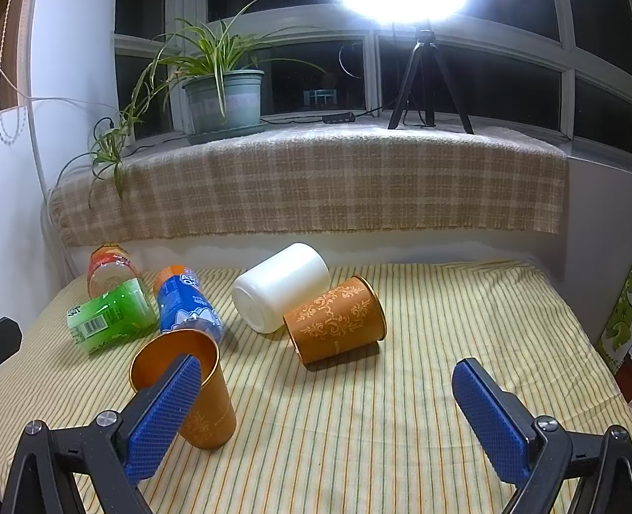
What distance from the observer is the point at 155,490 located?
0.16 metres

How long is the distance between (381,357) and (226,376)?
163 mm

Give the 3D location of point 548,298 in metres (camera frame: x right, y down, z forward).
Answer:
(0.323, 0.055, 0.327)

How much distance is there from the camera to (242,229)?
0.44 metres

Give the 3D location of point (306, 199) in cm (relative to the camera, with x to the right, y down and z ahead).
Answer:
(-1.3, -7.9, 40.6)

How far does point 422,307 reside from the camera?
1.182ft

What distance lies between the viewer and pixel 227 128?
0.46 m

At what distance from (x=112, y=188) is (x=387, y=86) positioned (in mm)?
1007

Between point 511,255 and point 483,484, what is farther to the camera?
point 511,255

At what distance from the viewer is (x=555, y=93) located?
2.997ft

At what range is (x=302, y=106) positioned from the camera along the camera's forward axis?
3.642 ft

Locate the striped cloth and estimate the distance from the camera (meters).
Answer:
[421,442], 0.204 meters

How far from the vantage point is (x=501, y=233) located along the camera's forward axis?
1.356ft

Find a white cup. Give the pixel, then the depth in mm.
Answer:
(281, 287), 312 mm

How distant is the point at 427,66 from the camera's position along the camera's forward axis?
38.4 cm

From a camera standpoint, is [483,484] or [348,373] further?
[348,373]

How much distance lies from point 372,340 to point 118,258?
1.183ft

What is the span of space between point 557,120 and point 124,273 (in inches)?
65.92

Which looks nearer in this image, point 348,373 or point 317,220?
point 348,373
